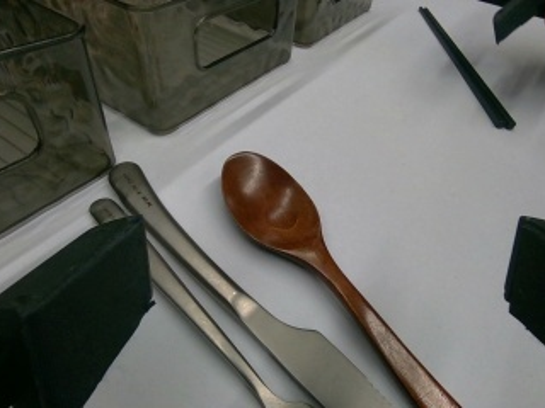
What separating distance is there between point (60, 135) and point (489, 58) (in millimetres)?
386

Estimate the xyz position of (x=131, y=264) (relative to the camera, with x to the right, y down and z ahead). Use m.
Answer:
(-0.028, 0.012, 0.076)

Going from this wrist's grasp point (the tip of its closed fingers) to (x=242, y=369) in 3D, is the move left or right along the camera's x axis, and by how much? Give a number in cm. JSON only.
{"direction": "left", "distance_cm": 2.8}

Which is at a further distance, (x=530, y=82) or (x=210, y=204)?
(x=530, y=82)

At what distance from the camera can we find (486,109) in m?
0.29

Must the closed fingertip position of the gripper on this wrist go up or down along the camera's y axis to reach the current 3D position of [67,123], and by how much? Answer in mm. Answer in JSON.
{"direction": "up", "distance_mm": 45}

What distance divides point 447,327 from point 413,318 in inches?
0.62

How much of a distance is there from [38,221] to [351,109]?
0.700 ft

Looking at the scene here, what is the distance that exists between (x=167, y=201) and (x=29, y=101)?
0.07 meters

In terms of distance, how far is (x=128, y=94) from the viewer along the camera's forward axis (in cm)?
22.8

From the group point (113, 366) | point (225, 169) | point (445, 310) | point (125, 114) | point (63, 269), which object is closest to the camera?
point (63, 269)

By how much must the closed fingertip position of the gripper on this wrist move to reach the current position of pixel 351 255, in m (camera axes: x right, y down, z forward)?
(0.024, 0.019, 0.074)

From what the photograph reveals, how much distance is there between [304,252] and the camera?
17.6cm

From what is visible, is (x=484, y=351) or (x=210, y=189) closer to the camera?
(x=484, y=351)

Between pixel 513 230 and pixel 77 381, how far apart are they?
22.5cm

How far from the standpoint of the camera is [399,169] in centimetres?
23.6

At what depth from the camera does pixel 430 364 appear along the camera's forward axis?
0.15m

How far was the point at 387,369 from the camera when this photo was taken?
148mm

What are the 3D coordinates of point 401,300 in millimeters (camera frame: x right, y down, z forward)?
(61, 45, 171)

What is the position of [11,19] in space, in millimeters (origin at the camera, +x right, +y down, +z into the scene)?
(-134, -95, 198)

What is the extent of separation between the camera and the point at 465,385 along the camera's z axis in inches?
5.73

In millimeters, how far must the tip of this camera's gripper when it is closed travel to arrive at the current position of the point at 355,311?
63

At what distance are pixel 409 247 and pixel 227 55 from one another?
0.556 feet

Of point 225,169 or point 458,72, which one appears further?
point 458,72

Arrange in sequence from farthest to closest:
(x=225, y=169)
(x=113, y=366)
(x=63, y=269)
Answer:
(x=225, y=169) > (x=113, y=366) > (x=63, y=269)

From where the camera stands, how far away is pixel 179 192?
0.21 meters

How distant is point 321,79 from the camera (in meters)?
0.31
